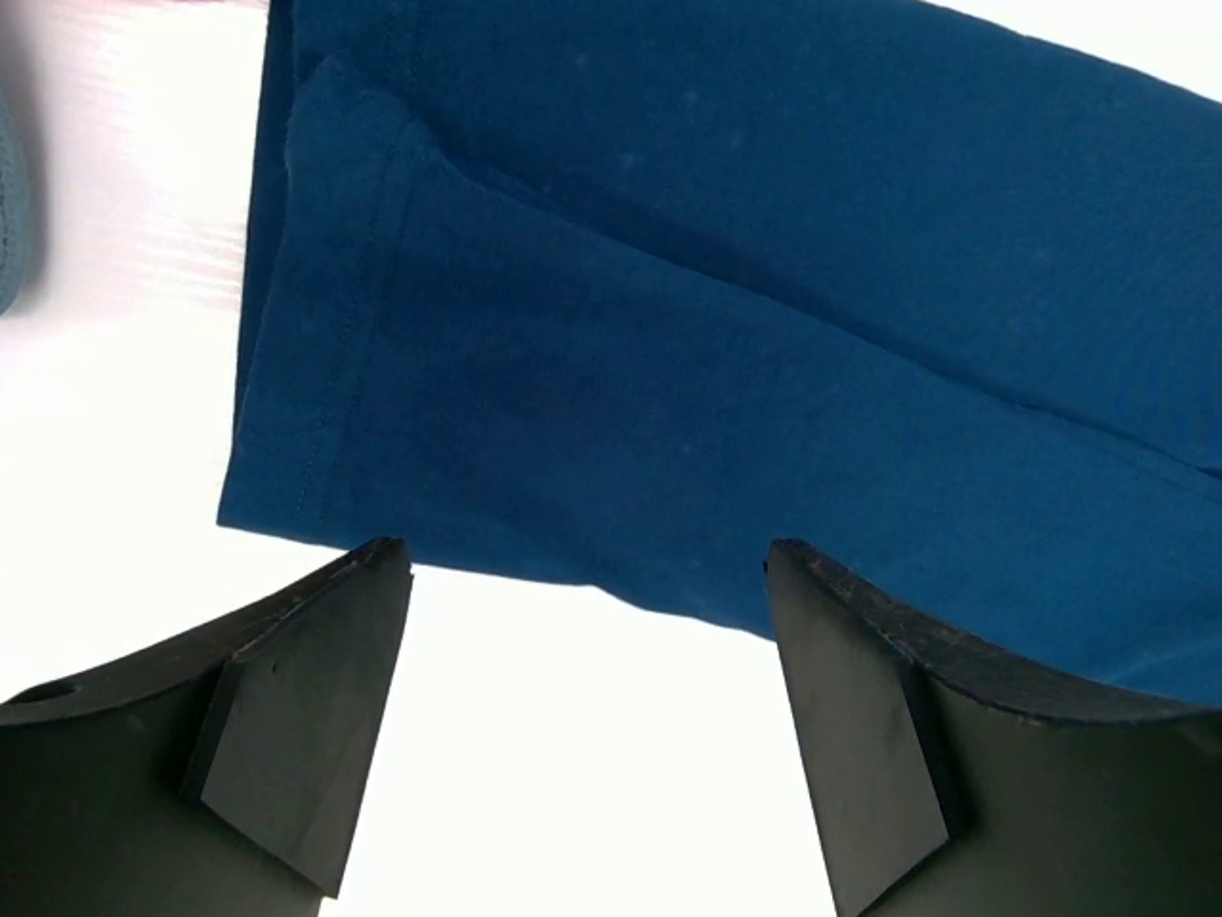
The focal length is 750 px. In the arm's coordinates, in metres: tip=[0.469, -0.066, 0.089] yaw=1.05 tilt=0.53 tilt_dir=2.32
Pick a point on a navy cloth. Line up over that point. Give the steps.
Navy cloth: pixel (634, 291)
Spot straight below the gripper: (556, 447)
Gap right in the picture ≈ 0.021 m
Gap up in the picture ≈ 0.041 m
Picture right, in the arm's axes = (cos(yaw), sin(yaw)) = (cos(1.05), sin(1.05)) = (0.498, 0.867)
Picture up, in the arm's axes = (-sin(yaw), cos(yaw)) = (-0.867, 0.498)
Move = gap right · picture right + gap up · picture up = 0.021 · (0.498, 0.867) + 0.041 · (-0.867, 0.498) = (-0.025, 0.039) m
Goal = tip + move = (0.469, -0.066) + (-0.025, 0.039) = (0.444, -0.027) m
Length of the move = √((-0.025)² + 0.039²) = 0.046 m
Already lined up (within 0.02 m)? 0.046 ≥ 0.02, so no
